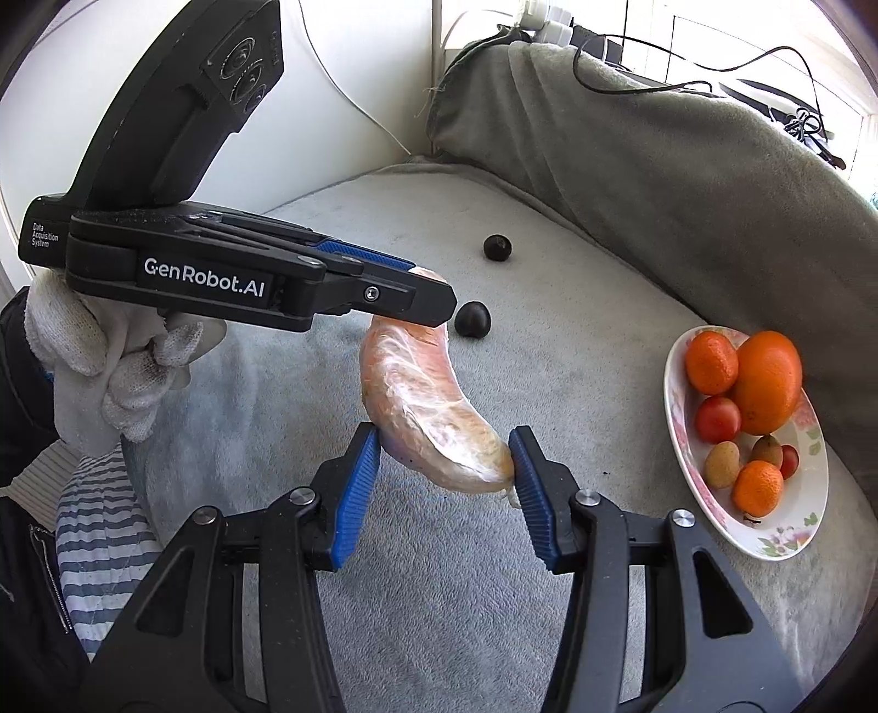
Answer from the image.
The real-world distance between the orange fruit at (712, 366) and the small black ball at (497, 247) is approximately 19.4 centimeters.
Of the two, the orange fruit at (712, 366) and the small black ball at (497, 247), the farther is the small black ball.
